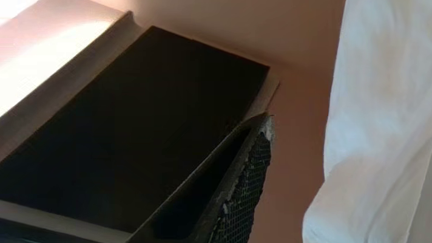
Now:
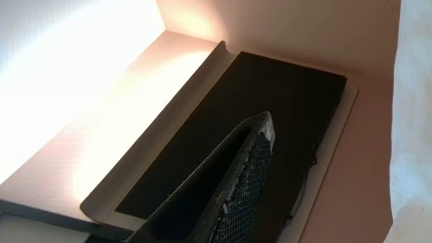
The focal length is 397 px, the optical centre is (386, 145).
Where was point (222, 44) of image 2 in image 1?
[130, 15]
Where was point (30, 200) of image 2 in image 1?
out of view
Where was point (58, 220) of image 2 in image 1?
out of view
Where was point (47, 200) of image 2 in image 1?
out of view
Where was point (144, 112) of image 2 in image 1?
[22, 80]
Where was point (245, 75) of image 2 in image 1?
[156, 52]
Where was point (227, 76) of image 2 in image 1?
[132, 51]
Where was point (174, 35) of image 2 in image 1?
out of view
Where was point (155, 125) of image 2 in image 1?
[37, 96]
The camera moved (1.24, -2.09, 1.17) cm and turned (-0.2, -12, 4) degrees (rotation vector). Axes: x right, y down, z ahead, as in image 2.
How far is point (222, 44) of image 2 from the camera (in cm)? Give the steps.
In image 1: (130, 15)
Lens distortion: small
With the camera's turn undone = (130, 15) rotated by (0.2, 12, -4) degrees = (228, 41)
Parallax in x = 228 - 222 = 6 px, too small to triangulate
Depth: about 191.2 cm
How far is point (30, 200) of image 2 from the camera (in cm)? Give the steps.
In image 1: out of view, so can't triangulate
Depth: about 140.6 cm
